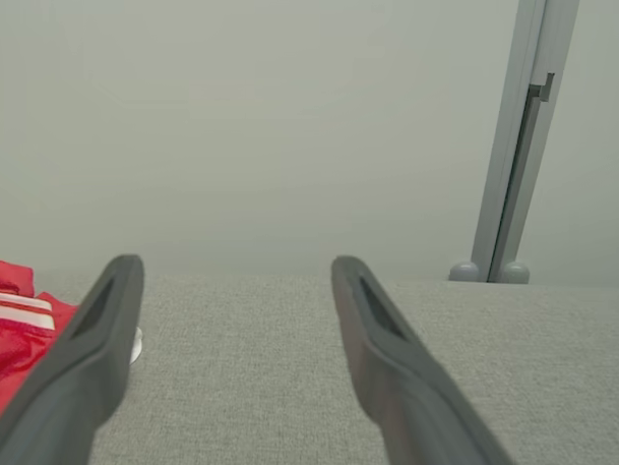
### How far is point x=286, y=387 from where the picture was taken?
It's roughly 30.3 centimeters from the lens.

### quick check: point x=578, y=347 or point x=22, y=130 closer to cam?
Point x=578, y=347 is nearer.

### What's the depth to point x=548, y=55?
That's 63.9 centimeters.

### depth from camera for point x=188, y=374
Approximately 31.1 centimeters.

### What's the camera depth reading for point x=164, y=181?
It's 70.8 centimeters away.

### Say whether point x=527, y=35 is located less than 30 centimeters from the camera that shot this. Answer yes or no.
no

